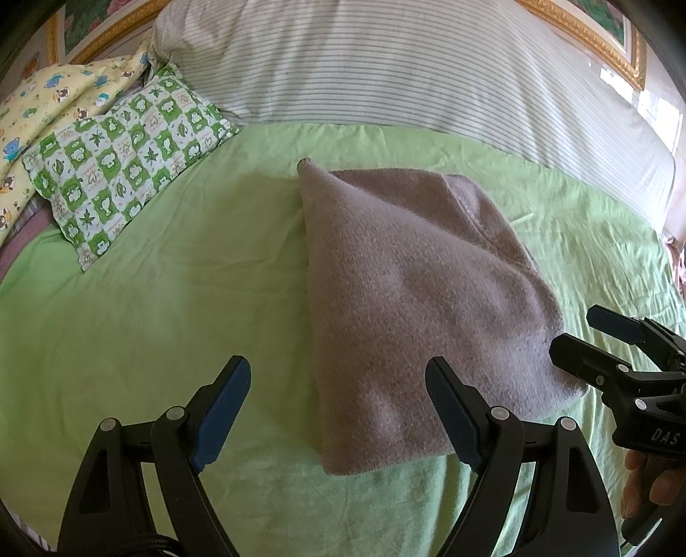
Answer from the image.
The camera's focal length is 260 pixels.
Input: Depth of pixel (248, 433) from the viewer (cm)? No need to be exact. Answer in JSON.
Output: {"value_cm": 16}
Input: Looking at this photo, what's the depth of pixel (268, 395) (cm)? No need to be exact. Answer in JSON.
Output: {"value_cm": 18}
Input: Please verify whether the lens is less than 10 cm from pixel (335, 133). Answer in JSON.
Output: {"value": false}
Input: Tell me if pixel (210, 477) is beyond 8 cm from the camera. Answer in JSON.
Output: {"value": true}
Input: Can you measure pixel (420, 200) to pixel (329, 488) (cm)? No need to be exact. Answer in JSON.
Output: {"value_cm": 26}
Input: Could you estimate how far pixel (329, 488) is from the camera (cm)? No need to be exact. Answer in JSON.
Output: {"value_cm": 14}
